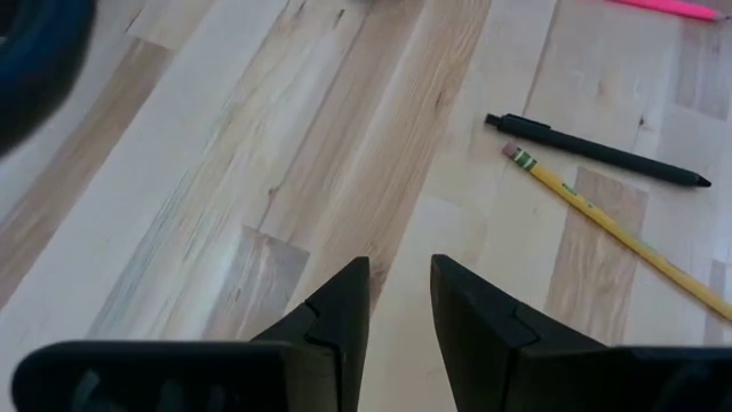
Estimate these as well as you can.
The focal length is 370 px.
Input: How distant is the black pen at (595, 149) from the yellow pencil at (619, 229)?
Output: ~2.0 inches
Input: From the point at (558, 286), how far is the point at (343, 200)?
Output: ~5.2 inches
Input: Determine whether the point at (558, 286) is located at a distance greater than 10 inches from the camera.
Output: no
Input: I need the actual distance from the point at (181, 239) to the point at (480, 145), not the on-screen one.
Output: ~7.2 inches
